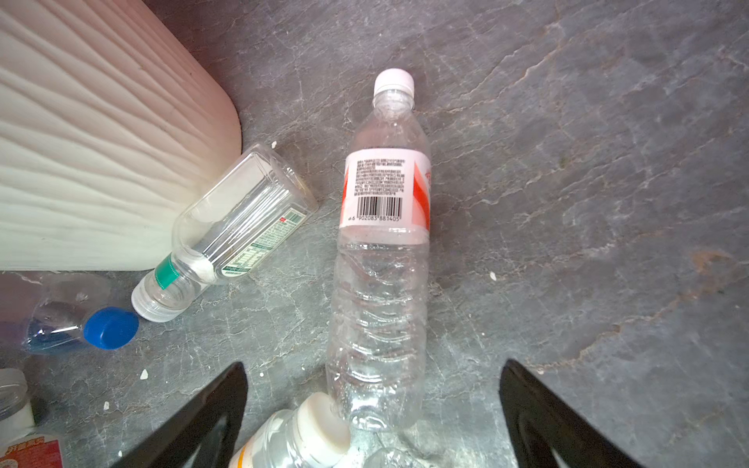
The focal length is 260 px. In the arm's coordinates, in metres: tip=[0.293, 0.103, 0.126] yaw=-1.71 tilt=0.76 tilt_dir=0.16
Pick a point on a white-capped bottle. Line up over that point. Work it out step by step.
White-capped bottle: pixel (385, 243)
Going straight down, the gripper lands at: (397, 346)
Offset right in the image ≈ -0.004 m
Offset up in the image ≈ 0.057 m
Image right, in the arm's axes = (cos(yaw), sin(yaw)) = (cos(-1.71), sin(-1.71)) = (-0.139, -0.990)
Image up, in the arm's axes = (-sin(yaw), cos(yaw)) = (0.990, -0.139)
Move = offset right × image right + offset up × image up = -0.004 × (-0.139, -0.990) + 0.057 × (0.990, -0.139) = (0.057, -0.004) m
Target = tip + move = (0.293, 0.103) + (0.057, -0.004) = (0.350, 0.099) m
Length of the move = √(0.057² + (-0.004)²) = 0.057 m
Lined up to begin with (within 0.02 m)? 0.057 ≥ 0.02, so no
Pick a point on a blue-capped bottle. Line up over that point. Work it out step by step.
Blue-capped bottle: pixel (109, 328)
Going straight down, the gripper lands at: (397, 346)
Offset right in the image ≈ -0.241 m
Offset up in the image ≈ 0.005 m
Image right, in the arm's axes = (cos(yaw), sin(yaw)) = (cos(-1.71), sin(-1.71)) = (-0.139, -0.990)
Image up, in the arm's axes = (-sin(yaw), cos(yaw)) = (0.990, -0.139)
Move = offset right × image right + offset up × image up = -0.241 × (-0.139, -0.990) + 0.005 × (0.990, -0.139) = (0.038, 0.238) m
Target = tip + move = (0.293, 0.103) + (0.038, 0.238) = (0.331, 0.341) m
Length of the move = √(0.038² + 0.238²) = 0.241 m
Lined up to begin with (within 0.02 m)? 0.241 ≥ 0.02, so no
